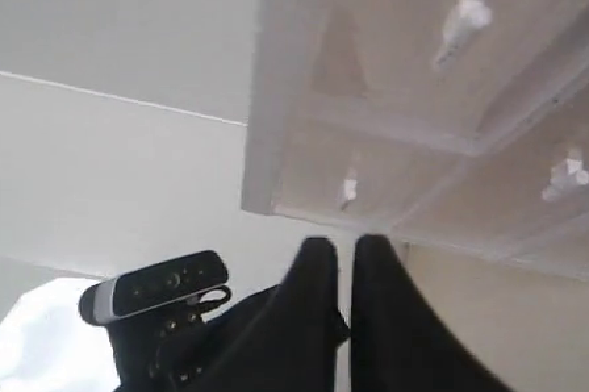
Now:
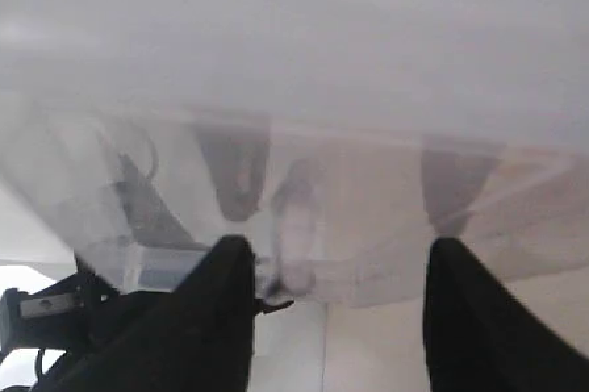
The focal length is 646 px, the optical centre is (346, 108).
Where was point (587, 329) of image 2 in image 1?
out of view
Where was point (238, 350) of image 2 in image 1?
on the gripper
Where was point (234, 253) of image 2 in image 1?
on the gripper
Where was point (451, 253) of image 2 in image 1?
on the gripper
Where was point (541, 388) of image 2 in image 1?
on the gripper
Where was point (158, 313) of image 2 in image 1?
on the gripper
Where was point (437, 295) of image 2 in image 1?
on the gripper
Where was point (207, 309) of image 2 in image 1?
on the gripper
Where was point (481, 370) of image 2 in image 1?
on the gripper
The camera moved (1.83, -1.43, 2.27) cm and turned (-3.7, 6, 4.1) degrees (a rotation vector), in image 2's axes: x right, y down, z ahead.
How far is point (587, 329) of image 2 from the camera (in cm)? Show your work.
In image 1: out of view, so can't triangulate
Depth by eye ≈ 33.3 cm
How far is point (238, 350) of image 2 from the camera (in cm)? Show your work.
In image 1: it moves with the camera, so can't triangulate
Depth by eye ≈ 10.3 cm
